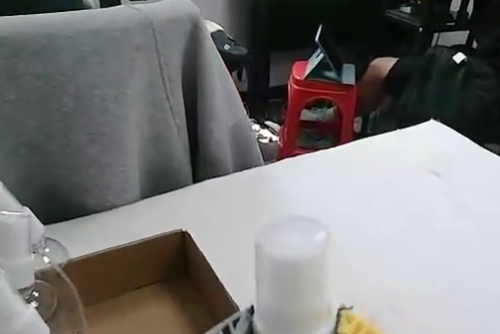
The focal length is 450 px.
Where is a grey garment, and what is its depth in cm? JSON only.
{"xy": [115, 97], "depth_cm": 45.6}
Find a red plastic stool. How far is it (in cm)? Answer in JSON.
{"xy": [318, 114], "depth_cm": 178.1}
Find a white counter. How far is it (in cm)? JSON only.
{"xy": [463, 217], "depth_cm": 53.7}
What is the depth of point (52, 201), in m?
0.473
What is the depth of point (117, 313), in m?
0.387
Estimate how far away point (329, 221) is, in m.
0.509
